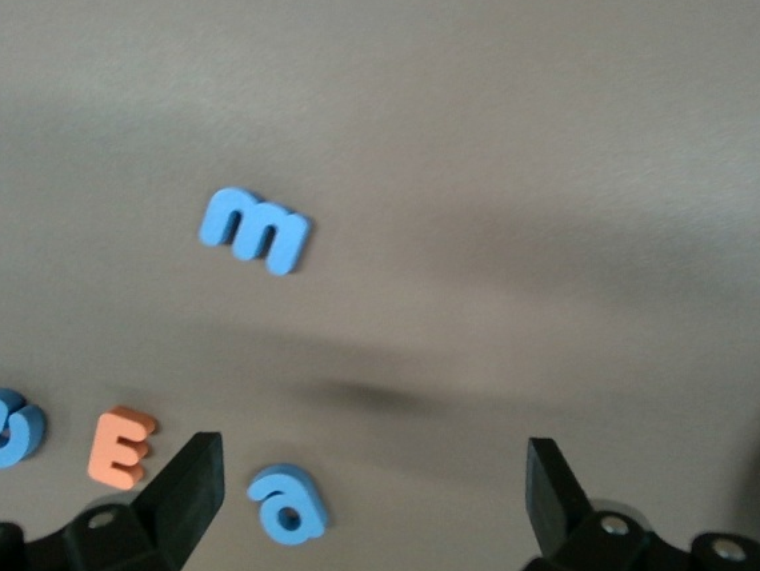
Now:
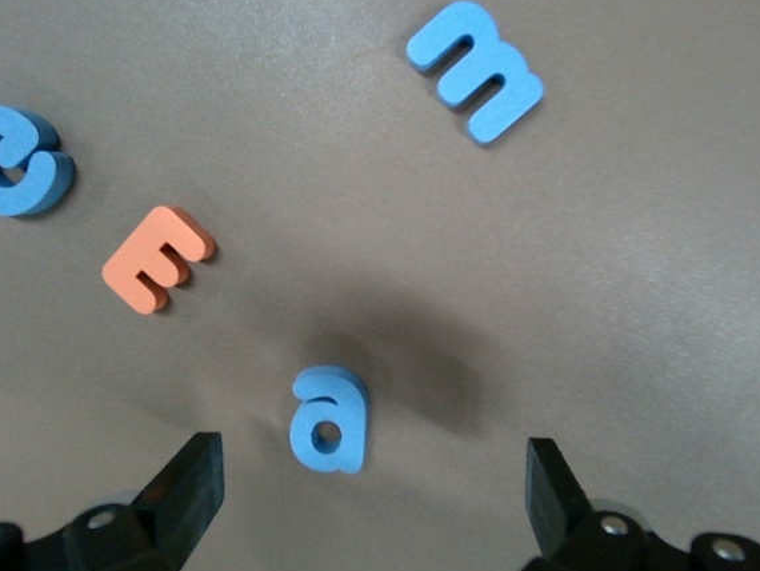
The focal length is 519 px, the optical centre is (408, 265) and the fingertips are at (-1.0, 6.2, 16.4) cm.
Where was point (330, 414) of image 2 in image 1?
[284, 502]
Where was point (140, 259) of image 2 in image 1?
[108, 454]
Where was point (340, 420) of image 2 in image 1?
[291, 504]
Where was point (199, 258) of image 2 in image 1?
[145, 435]
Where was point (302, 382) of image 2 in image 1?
[253, 488]
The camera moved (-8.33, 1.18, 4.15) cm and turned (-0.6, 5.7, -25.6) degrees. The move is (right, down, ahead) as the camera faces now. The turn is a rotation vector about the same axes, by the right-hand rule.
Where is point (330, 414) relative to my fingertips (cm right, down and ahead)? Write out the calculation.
Match in image 1: (284, 502)
Lens distortion: small
Without the rotation = (284, 502) rotated by (0.6, -5.7, 25.6) degrees = (137, 414)
Shift in x = 137 - 330 = -193 px
Pixels from centre = 137 - 408 = -271 px
Depth = (focal length × move right - pixels from centre × move ahead) / shift = (519 × (-8.33) - (-271) × 4.15) / (-193) = (-4323.27 - (-1124.65)) / (-193) = -3198.62 / (-193) = 16.6 cm
Right of the camera = (x - centre x) × depth / focal length = (330 - 408) × 16.6 / 519 = -2.5 cm
Down from the camera = (y - centre y) × depth / focal length = (414 - 265) × 16.6 / 519 = 4.8 cm
From the fingertips = (right, down, depth) - fingertips = (-2.5, 4.8, 16.6) - (-1.0, 6.2, 16.4) = (-1.5, -1.4, 0.2) cm
Is that point where the fingertips would close? maybe
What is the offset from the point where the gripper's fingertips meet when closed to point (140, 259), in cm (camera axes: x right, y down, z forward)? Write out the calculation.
Match in image 1: (108, 454)
Lens distortion: small
Without the rotation = (108, 454) rotated by (0.6, -5.7, 25.6) degrees = (-20, 291)
Shift in x = -20 - 140 = -160 px
Pixels from centre = -20 - 408 = -428 px
Depth = (focal length × move right - pixels from centre × move ahead) / shift = (519 × (-8.33) - (-428) × 4.15) / (-160) = (-4323.27 - (-1776.2)) / (-160) = -2547.07 / (-160) = 15.9 cm
Right of the camera = (x - centre x) × depth / focal length = (140 - 408) × 15.9 / 519 = -8.2 cm
Down from the camera = (y - centre y) × depth / focal length = (259 - 265) × 15.9 / 519 = -0.2 cm
From the fingertips = (right, down, depth) - fingertips = (-8.2, -0.2, 15.9) - (-1.0, 6.2, 16.4) = (-7.2, -6.4, -0.5) cm
Is that point where the fingertips would close? no
